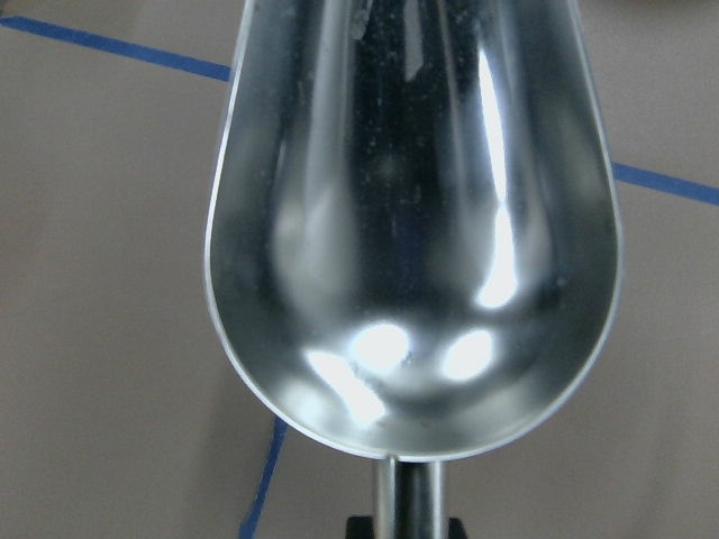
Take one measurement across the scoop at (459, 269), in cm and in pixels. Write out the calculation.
Actual span ≈ 12.1 cm
Opposite edges: (206, 269), (618, 269)
Span in the image = 618 - 206 = 412 px
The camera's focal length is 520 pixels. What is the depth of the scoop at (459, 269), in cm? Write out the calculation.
Distance from the camera = focal length · actual span / span in the image = 520 · 12.1 / 412 = 15.3 cm
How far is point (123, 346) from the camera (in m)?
0.31
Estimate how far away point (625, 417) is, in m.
0.29
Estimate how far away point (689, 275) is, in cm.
29.6
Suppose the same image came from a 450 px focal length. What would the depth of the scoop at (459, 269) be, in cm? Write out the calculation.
Distance from the camera = focal length · actual span / span in the image = 450 · 12.1 / 412 = 13.2 cm
